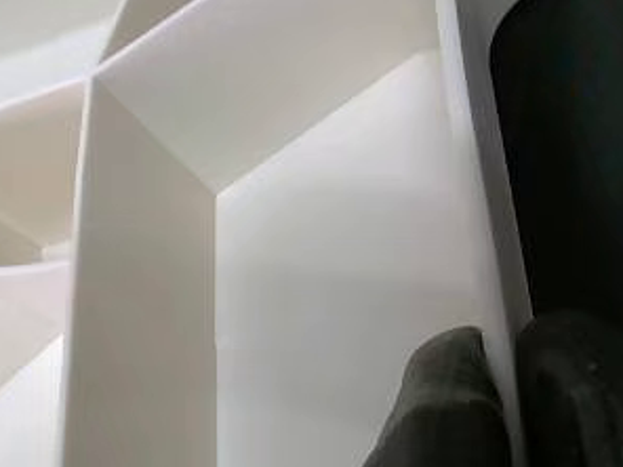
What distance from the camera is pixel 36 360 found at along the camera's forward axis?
0.139 meters

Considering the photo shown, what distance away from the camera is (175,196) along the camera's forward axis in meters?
0.155

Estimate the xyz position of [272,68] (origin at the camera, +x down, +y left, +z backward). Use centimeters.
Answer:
(-2.8, 0.6, -15.2)

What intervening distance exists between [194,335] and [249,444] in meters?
0.021

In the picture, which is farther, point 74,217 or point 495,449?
point 74,217

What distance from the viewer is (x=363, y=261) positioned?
136 mm

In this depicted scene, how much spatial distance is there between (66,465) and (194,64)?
0.224 ft

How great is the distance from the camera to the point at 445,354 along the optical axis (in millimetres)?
75

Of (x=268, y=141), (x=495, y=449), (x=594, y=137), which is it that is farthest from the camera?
(x=268, y=141)

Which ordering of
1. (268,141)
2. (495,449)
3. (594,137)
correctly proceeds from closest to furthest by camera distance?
(495,449) < (594,137) < (268,141)

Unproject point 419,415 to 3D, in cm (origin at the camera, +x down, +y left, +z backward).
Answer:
(1.5, -0.9, -7.1)

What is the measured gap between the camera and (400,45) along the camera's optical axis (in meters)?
0.150

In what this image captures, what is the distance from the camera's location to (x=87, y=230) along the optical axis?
142 millimetres

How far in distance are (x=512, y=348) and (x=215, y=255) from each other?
0.289 ft

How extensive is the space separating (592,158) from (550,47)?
2.1 cm

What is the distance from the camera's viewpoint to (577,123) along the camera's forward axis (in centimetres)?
12.7

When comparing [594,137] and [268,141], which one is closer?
[594,137]

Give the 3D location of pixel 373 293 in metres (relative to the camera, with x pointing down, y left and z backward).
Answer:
(0.009, -0.010, -0.132)

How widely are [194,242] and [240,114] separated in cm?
2.4

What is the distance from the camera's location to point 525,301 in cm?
8.1

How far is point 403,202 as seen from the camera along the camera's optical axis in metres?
0.136
